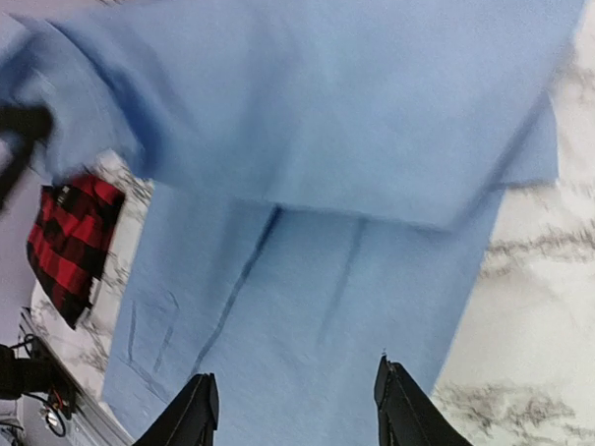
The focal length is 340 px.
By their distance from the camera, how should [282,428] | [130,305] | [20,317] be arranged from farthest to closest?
1. [20,317]
2. [130,305]
3. [282,428]

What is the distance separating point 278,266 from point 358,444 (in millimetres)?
158

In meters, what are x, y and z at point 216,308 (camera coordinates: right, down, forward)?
(-0.073, 0.079, 0.298)

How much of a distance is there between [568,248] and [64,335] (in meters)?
0.643

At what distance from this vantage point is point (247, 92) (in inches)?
7.22

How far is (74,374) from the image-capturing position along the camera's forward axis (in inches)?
16.06

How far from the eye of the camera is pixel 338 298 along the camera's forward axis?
25.0 centimetres

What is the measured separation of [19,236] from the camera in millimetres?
523

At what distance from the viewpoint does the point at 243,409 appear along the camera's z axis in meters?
0.263

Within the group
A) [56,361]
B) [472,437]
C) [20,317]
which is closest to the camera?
[472,437]

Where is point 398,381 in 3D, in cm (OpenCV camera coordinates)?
(2.8, 4.3, 8.2)

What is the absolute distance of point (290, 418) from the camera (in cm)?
24.3

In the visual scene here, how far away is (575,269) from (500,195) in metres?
0.078

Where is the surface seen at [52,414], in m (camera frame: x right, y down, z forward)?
(-0.415, 0.331, 0.409)

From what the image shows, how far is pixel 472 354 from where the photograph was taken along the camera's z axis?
0.654ft

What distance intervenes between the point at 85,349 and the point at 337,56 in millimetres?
488

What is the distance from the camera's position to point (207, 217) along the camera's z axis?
1.100 feet

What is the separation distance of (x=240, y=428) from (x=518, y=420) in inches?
8.86

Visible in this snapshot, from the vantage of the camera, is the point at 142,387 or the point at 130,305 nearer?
the point at 142,387

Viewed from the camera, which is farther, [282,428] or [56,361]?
[56,361]

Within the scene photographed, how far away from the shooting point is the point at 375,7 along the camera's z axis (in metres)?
0.177

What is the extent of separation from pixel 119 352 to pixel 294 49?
37.6 cm
